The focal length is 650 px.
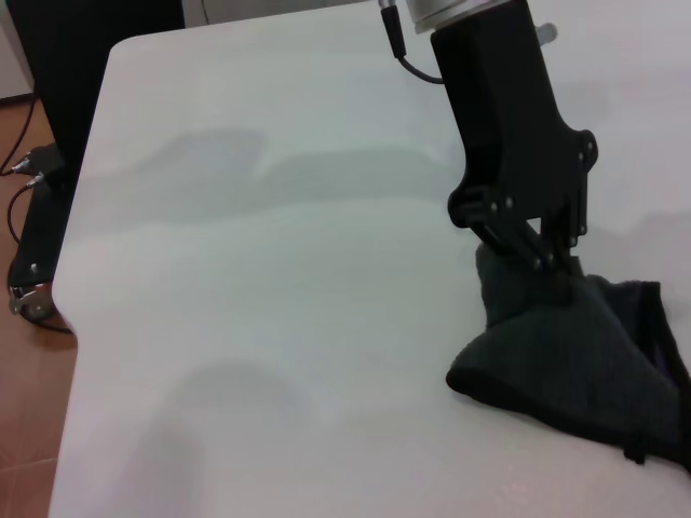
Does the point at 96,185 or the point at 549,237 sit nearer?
the point at 549,237

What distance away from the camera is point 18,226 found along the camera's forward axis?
5.282 ft

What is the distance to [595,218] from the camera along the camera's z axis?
1.395 feet

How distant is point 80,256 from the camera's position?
433 millimetres

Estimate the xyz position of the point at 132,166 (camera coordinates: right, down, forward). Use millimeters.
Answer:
(-170, -73, 506)

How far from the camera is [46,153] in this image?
1576mm

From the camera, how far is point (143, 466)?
317 mm

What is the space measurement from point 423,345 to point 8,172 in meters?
1.62

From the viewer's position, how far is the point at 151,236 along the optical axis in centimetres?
44.3

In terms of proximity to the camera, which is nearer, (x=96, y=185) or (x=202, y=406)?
(x=202, y=406)

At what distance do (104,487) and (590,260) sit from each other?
0.968 feet

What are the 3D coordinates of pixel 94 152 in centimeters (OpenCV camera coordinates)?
(-20.5, -8.6, 52.4)

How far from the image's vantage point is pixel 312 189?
47.0 centimetres

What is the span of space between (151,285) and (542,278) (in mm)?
234

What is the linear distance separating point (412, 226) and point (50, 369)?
109.8cm

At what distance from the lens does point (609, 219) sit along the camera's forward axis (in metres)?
0.42

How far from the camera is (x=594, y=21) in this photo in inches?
24.81

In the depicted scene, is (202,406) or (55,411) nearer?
(202,406)

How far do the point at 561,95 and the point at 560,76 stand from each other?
0.108 ft

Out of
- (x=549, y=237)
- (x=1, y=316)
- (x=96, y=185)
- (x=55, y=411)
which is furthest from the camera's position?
(x=1, y=316)

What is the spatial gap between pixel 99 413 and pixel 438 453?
175 mm

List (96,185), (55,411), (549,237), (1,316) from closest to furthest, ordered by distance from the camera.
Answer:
1. (549,237)
2. (96,185)
3. (55,411)
4. (1,316)

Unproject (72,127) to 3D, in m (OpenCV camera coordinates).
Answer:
(-0.558, -0.266, 1.317)
